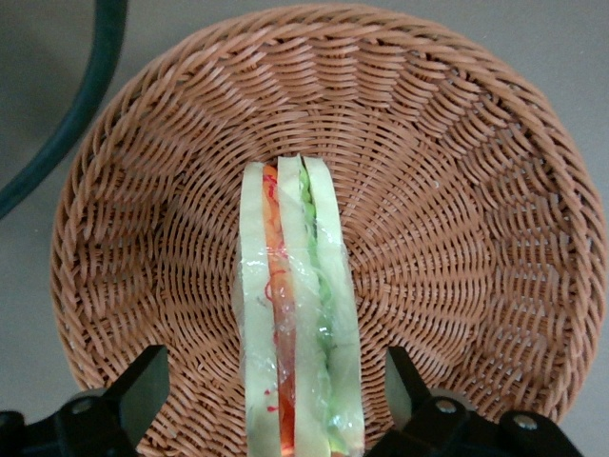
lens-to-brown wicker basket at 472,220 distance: 8.8 inches
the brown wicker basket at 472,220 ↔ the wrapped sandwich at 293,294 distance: 5.1 inches
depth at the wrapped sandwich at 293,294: 6.2 inches
